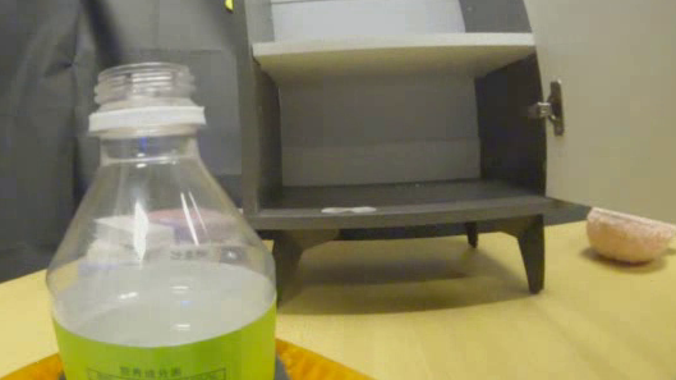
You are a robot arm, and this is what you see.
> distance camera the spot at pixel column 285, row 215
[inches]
19.3
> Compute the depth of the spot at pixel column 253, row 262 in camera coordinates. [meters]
0.109
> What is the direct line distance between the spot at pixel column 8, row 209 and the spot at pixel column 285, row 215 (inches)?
32.0
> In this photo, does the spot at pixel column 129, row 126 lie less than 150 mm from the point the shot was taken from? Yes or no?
Yes
